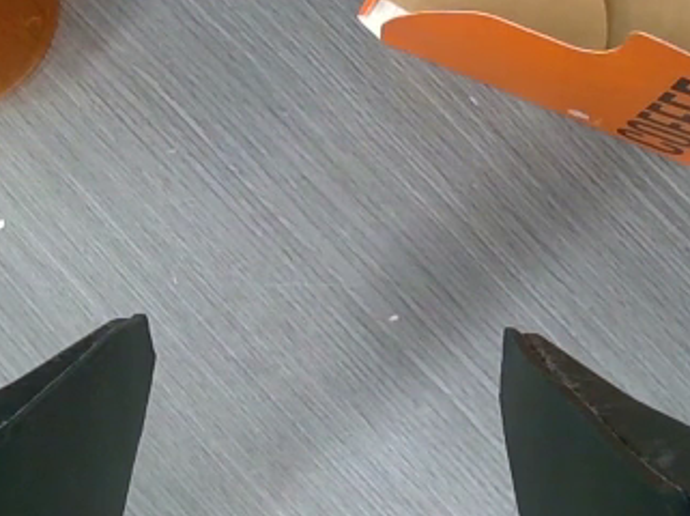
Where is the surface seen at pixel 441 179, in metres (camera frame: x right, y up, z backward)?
(0.038, 0.031, -0.333)

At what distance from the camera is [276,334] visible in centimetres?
34.5

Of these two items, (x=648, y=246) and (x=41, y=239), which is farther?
(x=41, y=239)

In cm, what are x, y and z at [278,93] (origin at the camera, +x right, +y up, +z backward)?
(-2.7, 6.7, -34.1)

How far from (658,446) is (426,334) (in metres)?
0.245

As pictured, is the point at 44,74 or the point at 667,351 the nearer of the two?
the point at 667,351

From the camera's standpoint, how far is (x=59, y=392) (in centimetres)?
10.8

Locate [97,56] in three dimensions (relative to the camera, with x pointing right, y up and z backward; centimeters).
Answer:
(-10.4, 8.4, -35.0)

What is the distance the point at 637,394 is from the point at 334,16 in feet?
0.625

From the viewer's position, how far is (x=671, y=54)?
210 millimetres

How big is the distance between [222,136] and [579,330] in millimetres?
162

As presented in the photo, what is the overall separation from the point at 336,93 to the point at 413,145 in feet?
0.123

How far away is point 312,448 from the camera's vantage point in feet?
1.130

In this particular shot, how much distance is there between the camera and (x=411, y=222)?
1.101 ft

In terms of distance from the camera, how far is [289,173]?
341 millimetres

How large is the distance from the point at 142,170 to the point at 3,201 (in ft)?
0.211

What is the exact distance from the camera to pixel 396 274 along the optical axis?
0.337m

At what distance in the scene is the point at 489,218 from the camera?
331mm

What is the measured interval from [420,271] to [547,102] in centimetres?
8.1

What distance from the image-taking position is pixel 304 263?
342 millimetres

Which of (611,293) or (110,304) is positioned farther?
(110,304)
